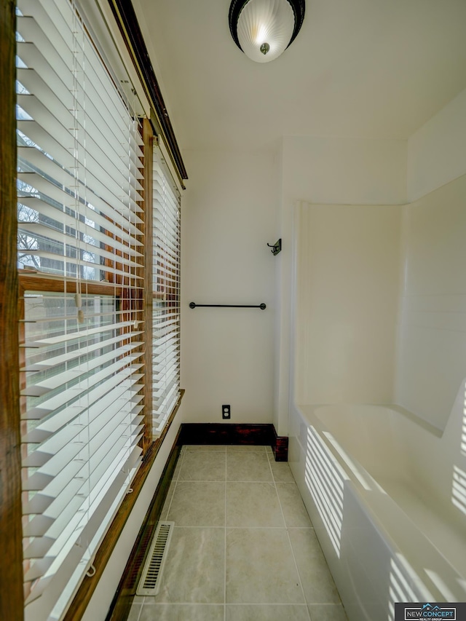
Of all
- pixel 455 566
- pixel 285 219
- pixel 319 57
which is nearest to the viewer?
pixel 455 566

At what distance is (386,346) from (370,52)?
1.73 metres

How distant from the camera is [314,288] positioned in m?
2.03

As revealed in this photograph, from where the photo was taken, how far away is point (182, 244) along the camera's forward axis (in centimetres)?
228

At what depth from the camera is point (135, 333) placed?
1.10 meters

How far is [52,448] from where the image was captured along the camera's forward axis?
617 millimetres

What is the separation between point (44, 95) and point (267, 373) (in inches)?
83.3

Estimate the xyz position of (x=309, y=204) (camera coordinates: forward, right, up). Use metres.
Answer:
(1.98, 0.54, 0.75)

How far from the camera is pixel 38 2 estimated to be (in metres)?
0.53

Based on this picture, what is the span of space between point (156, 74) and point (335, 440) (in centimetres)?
210

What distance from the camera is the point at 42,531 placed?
21.1 inches

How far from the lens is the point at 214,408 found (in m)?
2.33

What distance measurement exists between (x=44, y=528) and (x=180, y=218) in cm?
208

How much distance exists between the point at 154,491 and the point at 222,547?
0.42 metres

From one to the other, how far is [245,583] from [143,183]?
5.79ft

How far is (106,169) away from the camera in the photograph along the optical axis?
2.81 feet

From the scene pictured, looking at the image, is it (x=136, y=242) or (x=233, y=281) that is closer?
(x=136, y=242)

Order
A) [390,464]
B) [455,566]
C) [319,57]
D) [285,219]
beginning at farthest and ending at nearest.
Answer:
[285,219]
[390,464]
[319,57]
[455,566]

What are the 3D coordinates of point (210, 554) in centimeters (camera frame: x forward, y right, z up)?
(131, -10, -115)

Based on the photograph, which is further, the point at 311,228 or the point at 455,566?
the point at 311,228

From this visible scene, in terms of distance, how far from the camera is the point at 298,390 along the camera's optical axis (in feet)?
6.57

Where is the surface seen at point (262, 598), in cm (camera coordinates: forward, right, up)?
(112, 12, -116)

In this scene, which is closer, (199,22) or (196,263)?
(199,22)
